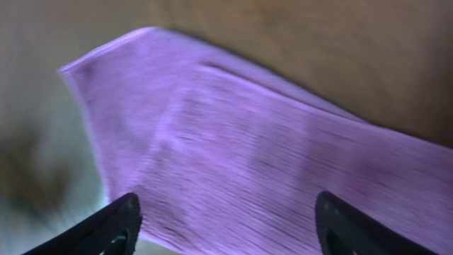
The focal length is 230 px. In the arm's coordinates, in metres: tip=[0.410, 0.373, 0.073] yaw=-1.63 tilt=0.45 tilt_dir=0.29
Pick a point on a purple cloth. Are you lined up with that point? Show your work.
Purple cloth: at (217, 141)
Spot straight below the gripper: (241, 172)
Error right in the image ~ -0.018 m
Error up in the image ~ 0.023 m
Image right, in the arm's axes = (cos(yaw), sin(yaw)) = (cos(-1.63), sin(-1.63)) = (-0.059, -0.998)
Image up, in the arm's axes = (-sin(yaw), cos(yaw)) = (0.998, -0.059)
Move = error right * image right + error up * image up = -0.018 * (-0.059, -0.998) + 0.023 * (0.998, -0.059) = (0.024, 0.017) m
Goal = tip + move = (0.410, 0.373) + (0.024, 0.017) = (0.434, 0.390) m
Distance to move = sqrt(0.024**2 + 0.017**2) = 0.029 m
Lined up (within 0.02 m)? 0.029 >= 0.02, so no
